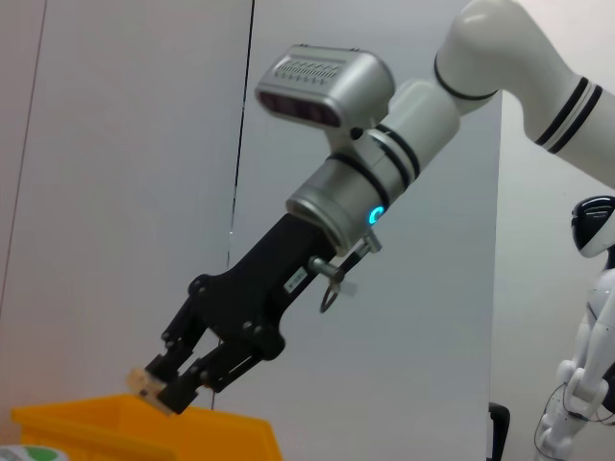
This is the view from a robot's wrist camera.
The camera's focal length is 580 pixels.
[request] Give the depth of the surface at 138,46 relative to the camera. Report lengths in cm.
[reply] Around 73.3 cm.
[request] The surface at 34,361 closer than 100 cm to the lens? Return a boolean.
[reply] true
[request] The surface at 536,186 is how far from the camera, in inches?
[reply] Approximately 97.5 in.
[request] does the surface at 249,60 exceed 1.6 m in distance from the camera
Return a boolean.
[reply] false
